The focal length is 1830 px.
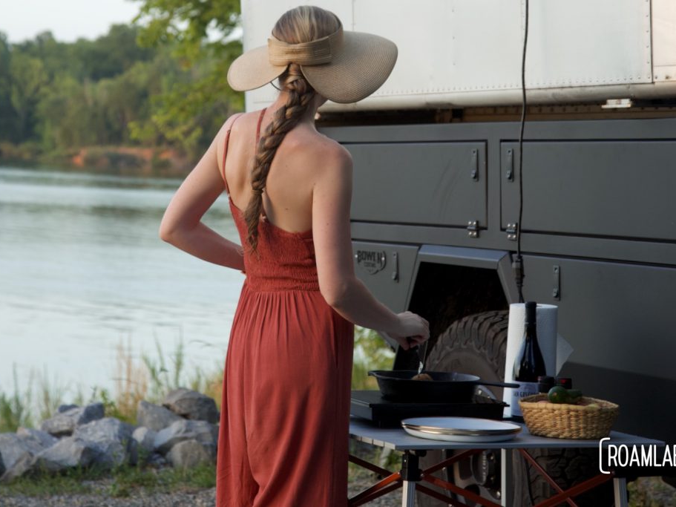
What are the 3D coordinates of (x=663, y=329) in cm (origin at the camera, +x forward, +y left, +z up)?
(633, -113, -26)

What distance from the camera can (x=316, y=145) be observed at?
4885mm

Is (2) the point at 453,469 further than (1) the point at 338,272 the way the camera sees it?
Yes

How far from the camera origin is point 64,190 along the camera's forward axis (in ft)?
247

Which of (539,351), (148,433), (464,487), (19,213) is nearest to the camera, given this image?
(539,351)

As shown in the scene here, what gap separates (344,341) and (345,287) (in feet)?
1.12

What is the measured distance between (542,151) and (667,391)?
3.78 feet

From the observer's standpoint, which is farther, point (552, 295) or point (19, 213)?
point (19, 213)

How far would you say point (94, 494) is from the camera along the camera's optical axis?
9.89 metres

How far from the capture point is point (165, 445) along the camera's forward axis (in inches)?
440

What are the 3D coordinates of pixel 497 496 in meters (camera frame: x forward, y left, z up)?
(7.43, -0.65, -0.99)

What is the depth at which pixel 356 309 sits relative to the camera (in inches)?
194

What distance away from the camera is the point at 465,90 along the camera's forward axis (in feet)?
25.0

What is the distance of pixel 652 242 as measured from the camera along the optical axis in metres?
6.39

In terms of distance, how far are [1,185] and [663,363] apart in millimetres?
72385

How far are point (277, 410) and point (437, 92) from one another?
3.10 metres

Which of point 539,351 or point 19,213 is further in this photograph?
point 19,213

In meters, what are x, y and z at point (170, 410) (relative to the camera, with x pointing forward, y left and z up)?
(12.46, 1.14, -1.07)

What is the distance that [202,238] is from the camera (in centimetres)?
555

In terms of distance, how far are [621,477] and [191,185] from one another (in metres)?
1.50

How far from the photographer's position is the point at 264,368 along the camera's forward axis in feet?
16.6

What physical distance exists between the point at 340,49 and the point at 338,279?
668 mm

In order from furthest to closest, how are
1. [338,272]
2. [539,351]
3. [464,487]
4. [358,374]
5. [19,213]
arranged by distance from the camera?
[19,213] > [358,374] > [464,487] > [539,351] > [338,272]
